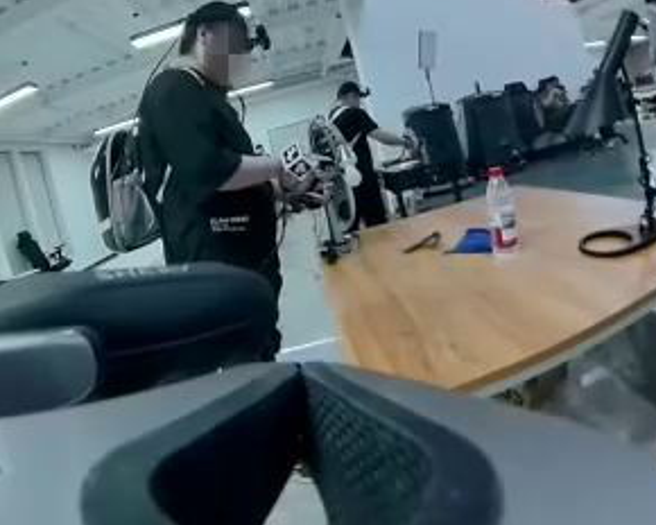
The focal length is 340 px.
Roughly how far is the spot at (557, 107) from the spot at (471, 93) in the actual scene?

1.4 metres

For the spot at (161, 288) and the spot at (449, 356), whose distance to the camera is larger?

the spot at (449, 356)

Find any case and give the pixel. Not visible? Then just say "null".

(121, 308)

